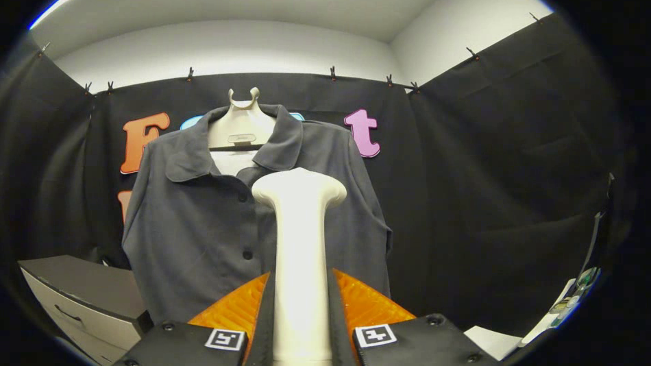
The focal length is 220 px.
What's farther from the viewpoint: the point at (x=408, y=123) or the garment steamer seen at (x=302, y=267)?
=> the point at (x=408, y=123)
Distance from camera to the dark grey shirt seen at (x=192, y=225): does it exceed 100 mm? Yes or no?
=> yes
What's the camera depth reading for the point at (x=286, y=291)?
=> about 109 mm
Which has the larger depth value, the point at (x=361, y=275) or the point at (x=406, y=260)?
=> the point at (x=406, y=260)
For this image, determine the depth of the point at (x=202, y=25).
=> about 1116 mm
